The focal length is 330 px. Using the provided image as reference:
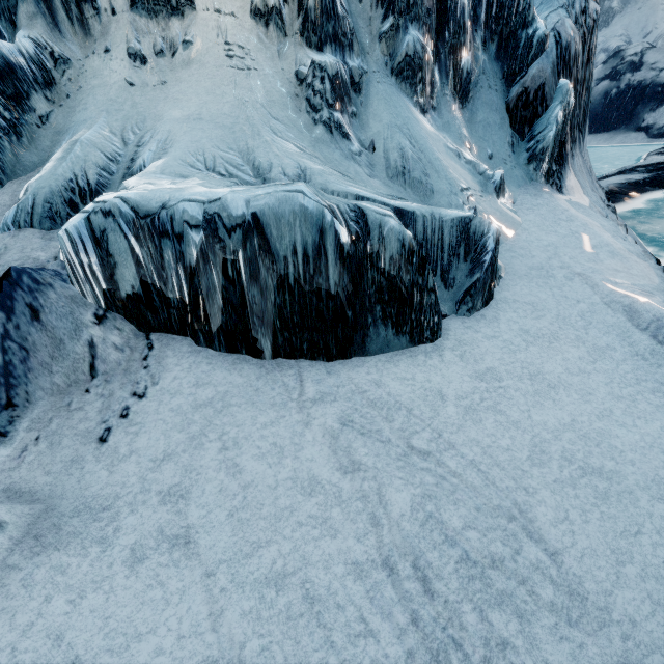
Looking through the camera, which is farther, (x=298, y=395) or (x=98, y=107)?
(x=98, y=107)

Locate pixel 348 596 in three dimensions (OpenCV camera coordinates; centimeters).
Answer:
(10, 158, 198)

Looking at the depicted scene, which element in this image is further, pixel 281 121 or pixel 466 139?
pixel 466 139

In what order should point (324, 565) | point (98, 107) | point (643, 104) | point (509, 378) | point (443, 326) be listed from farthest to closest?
point (643, 104), point (98, 107), point (443, 326), point (509, 378), point (324, 565)

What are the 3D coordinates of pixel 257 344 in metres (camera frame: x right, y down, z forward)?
(-0.65, 0.11, 2.93)

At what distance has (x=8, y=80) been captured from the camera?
3803mm

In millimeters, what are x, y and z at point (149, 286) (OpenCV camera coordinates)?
(-1539, -382, 2807)

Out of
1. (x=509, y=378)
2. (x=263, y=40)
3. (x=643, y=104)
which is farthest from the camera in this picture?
(x=643, y=104)

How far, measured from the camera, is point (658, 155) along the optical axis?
1812 centimetres

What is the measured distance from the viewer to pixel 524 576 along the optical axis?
2.18m

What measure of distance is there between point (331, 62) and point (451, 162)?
2.58 m

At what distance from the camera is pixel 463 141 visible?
654 centimetres

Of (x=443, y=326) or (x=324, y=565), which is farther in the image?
(x=443, y=326)

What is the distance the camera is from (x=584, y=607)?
2.10 m

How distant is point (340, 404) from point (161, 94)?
15.7 ft

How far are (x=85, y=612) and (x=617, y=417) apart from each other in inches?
170

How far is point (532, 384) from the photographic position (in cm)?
332

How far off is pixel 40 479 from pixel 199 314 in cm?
153

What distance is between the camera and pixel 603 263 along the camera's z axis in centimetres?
535

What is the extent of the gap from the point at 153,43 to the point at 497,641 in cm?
726

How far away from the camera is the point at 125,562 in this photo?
197 centimetres

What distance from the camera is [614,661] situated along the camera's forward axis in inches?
76.2

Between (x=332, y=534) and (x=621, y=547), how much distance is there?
6.77ft
